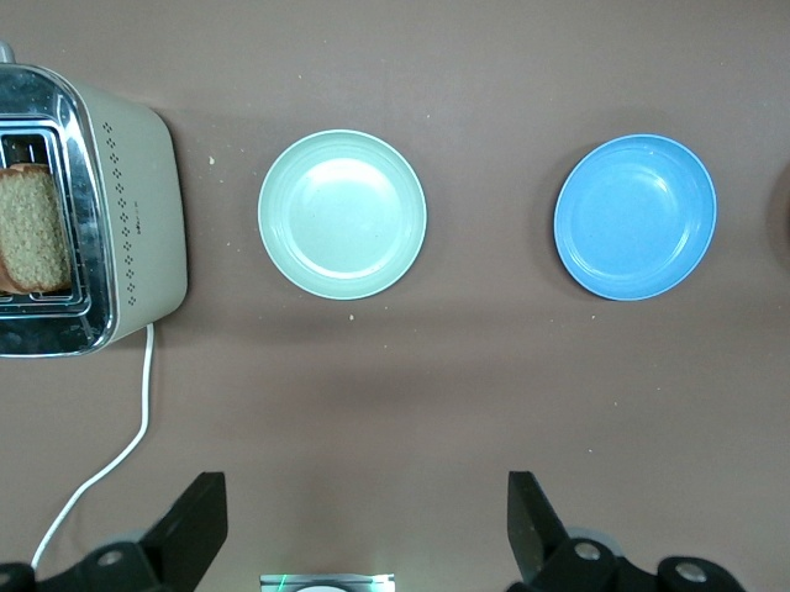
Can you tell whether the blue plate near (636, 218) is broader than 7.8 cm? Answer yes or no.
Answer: yes
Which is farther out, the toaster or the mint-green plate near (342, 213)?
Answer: the mint-green plate
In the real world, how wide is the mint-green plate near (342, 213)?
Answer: ~19.9 cm
